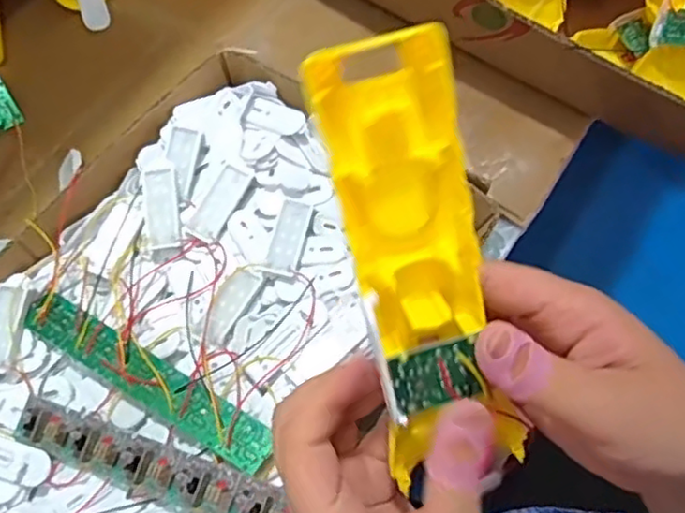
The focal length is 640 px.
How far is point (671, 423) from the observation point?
8.43 inches

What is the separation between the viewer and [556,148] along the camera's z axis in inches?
18.60

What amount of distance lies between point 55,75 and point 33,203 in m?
0.113

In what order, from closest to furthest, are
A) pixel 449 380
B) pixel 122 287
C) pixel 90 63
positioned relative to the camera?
pixel 449 380
pixel 122 287
pixel 90 63

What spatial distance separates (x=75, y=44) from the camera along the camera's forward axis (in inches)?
20.36

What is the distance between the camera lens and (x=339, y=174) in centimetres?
20.0

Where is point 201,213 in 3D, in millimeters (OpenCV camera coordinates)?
(-87, -26, 402)

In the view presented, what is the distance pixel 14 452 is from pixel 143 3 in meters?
0.364

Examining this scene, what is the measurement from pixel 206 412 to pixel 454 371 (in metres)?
0.174

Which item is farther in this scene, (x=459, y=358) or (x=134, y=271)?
(x=134, y=271)

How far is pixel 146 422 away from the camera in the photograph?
361mm

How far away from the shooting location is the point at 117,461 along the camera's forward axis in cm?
33.4

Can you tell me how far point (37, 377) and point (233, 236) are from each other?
140mm

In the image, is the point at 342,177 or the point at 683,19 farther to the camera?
the point at 683,19

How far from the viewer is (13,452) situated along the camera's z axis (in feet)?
1.145

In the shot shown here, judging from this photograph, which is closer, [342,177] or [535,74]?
[342,177]

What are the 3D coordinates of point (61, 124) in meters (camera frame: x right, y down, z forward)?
(-0.208, -0.097, 0.485)

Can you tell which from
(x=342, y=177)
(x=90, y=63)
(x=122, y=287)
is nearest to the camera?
(x=342, y=177)

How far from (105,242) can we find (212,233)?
65 mm

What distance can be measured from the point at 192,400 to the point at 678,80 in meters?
0.390

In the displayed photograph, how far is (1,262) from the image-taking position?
38.6 centimetres

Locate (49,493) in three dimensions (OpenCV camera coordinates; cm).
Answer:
(-16.1, 13.1, 35.0)

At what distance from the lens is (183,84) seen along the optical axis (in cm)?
42.2
